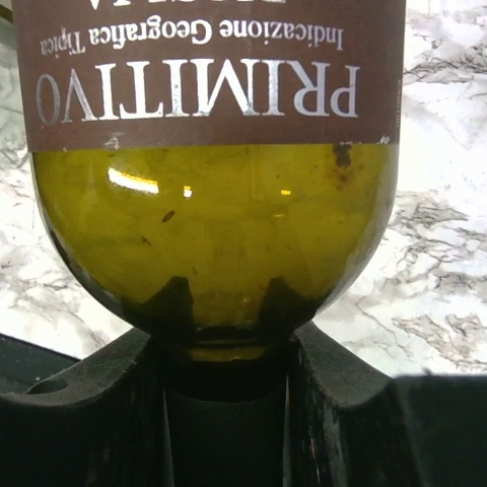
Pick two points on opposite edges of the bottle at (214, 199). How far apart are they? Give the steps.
Physical size ≈ 7.5 cm
Edge pixels: (39, 199), (393, 199)
Size in pixels = 393 - 39 = 354 px
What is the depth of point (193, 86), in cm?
7.1
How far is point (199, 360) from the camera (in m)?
0.10
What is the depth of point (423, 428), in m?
0.04
